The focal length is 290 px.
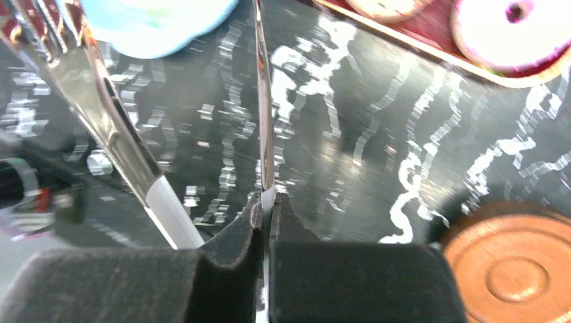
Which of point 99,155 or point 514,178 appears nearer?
point 514,178

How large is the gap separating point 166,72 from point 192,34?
0.057 metres

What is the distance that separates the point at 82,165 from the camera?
1.219 ft

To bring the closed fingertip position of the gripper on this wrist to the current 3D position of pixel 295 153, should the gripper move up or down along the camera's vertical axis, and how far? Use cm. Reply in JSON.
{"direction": "up", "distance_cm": 2.8}

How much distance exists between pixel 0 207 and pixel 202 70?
1.097ft

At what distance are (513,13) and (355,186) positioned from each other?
16.6cm

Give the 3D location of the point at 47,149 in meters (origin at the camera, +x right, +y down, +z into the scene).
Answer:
(-0.316, -0.021, 0.382)

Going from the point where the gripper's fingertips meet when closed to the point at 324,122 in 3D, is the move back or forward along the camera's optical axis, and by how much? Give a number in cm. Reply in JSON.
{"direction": "forward", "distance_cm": 11.5}

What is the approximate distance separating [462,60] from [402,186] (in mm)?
110

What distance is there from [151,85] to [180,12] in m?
0.084

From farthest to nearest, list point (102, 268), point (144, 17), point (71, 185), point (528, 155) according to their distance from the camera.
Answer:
point (71, 185)
point (144, 17)
point (528, 155)
point (102, 268)

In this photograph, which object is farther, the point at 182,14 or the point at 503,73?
the point at 182,14

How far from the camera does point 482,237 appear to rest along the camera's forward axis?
21.7cm

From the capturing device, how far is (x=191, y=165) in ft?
1.049

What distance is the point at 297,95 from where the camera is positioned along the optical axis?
0.266 meters

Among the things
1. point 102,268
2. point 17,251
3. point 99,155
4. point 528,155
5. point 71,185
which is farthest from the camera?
point 17,251

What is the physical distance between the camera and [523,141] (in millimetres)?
223

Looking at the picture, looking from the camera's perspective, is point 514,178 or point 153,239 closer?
point 514,178

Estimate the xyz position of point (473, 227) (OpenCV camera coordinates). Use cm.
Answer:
(14.0, 4.7, 21.7)

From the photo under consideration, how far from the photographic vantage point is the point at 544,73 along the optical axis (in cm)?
19.2

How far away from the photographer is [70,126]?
1.181 feet

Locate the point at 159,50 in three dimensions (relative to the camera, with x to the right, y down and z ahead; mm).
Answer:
(-119, -108, 274)

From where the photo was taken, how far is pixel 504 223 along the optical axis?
0.687 ft

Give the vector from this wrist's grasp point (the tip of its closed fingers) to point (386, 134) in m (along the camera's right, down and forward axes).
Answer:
(0.094, -0.044, 0.102)

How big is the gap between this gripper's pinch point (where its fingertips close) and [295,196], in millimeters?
145

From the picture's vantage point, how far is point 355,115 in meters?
0.255

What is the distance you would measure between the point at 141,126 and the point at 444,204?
319 millimetres
